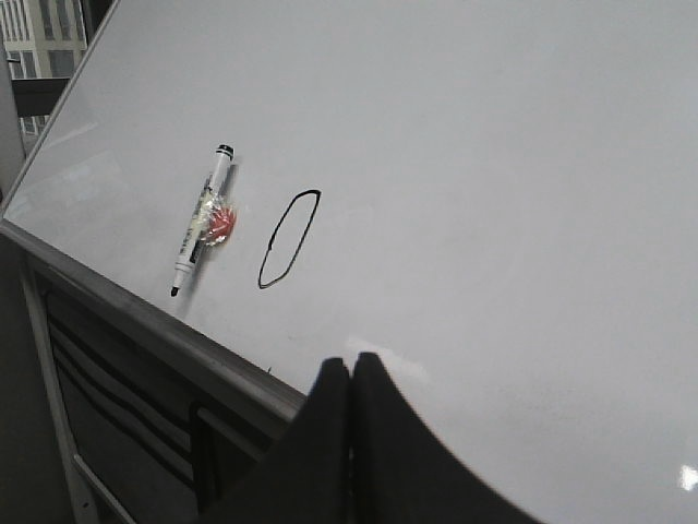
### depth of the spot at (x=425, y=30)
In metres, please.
0.404m from the camera.

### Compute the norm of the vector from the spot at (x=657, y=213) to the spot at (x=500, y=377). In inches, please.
Around 4.5in, point to point.

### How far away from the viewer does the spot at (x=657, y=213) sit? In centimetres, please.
About 26.8cm.

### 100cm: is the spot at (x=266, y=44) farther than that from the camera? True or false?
false

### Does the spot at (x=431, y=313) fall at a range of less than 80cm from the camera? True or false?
true

